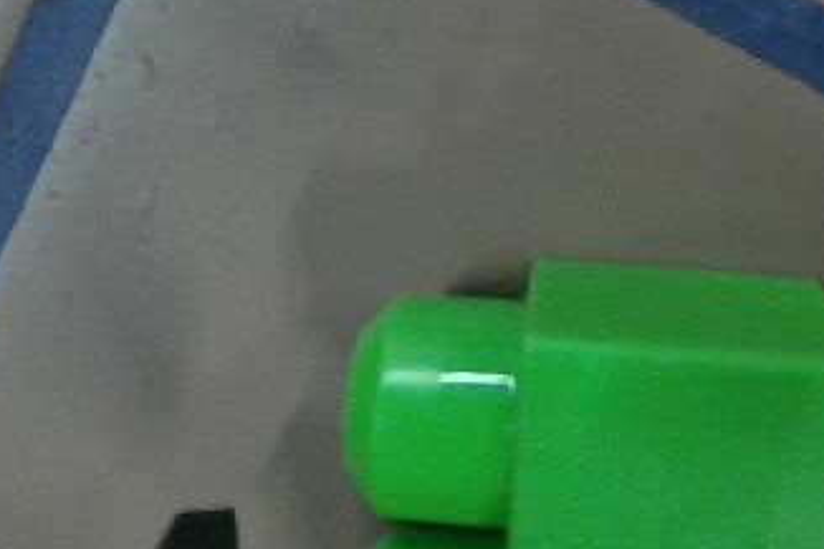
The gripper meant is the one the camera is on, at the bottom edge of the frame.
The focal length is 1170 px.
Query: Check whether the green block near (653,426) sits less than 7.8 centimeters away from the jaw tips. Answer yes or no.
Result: Yes.
